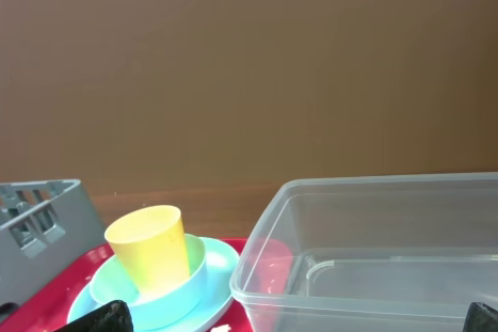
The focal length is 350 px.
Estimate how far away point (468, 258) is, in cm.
36.9
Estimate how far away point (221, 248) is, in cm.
42.3
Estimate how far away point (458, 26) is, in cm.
48.9
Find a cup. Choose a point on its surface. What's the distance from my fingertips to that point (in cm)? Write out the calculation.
Where the fingertips would meet: at (296, 318), depth ≈ 9.5 cm
Cup: at (145, 235), depth ≈ 35.6 cm
Ahead = object depth - fingertip depth = 35.6 - 9.5 = 26.1 cm
Right of the fingertips ≈ -15.6 cm
Down from the fingertips ≈ 1.1 cm
Total distance = √(ahead² + right² + down²) = √(26.1² + (-15.6)² + 1.1²) = 30.4 cm
